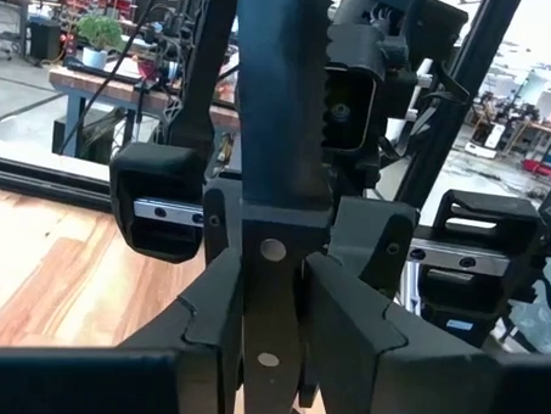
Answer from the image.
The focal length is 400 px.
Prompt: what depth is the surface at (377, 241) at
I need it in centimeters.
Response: 15.9 cm from the camera.

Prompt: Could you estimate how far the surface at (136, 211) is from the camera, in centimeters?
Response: The surface at (136, 211) sits about 19.6 cm away.

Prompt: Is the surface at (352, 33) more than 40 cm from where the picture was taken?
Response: no

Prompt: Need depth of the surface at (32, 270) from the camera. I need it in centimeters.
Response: I'd say 41.6 cm.

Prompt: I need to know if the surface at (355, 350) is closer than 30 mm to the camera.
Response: no

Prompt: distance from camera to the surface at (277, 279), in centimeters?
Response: Looks like 9.6 cm.

